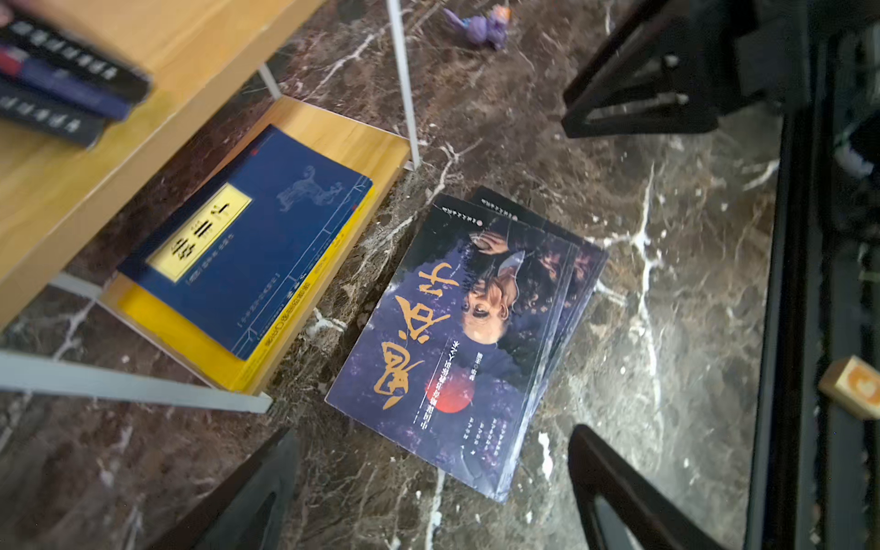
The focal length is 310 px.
**Sideways adjustment for the blue book at (227,260)?**
Left by 17.9 cm

**Sideways adjustment for the navy book at (591,258)?**
Right by 15.1 cm

**Report the distance the blue book at (227,260) lies ahead of the fingertips along the gripper's heading.**
18.2 cm

**How far must the end effector move forward until its tips are level with the navy book at (591,258)?**
20.2 cm

